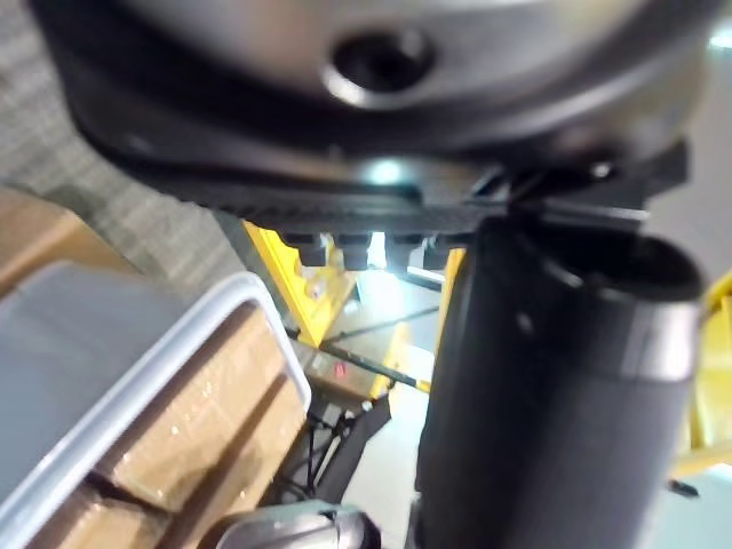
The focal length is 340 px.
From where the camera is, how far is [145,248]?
893 millimetres

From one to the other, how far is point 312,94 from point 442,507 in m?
0.073

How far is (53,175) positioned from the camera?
65.8 cm

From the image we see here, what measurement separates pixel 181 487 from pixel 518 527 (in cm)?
52.0

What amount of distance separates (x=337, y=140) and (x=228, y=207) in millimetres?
28

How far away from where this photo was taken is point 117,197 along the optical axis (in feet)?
2.565

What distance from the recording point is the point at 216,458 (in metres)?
0.487

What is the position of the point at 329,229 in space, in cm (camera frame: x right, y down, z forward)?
(-1.2, -1.5, 8.1)

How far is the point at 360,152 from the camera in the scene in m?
0.050

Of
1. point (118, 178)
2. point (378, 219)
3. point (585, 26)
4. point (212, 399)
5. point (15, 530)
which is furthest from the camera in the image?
point (118, 178)

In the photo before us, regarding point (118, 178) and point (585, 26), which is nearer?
point (585, 26)

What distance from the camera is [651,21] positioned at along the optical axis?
0.038 meters

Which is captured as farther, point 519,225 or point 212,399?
point 212,399

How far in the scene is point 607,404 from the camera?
0.140 feet

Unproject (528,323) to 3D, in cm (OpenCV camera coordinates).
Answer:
(2.1, 0.4, 4.7)

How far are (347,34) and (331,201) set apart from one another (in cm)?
2.6

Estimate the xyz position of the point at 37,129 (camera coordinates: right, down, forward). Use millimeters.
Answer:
(-624, -294, 610)

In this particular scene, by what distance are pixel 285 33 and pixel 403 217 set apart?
3.6 cm

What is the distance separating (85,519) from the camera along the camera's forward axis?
321mm

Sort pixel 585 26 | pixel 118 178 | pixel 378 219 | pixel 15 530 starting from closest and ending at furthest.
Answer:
pixel 585 26
pixel 378 219
pixel 15 530
pixel 118 178

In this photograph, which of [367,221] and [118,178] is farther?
[118,178]

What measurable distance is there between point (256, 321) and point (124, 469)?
0.207 metres

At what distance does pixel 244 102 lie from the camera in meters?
0.046
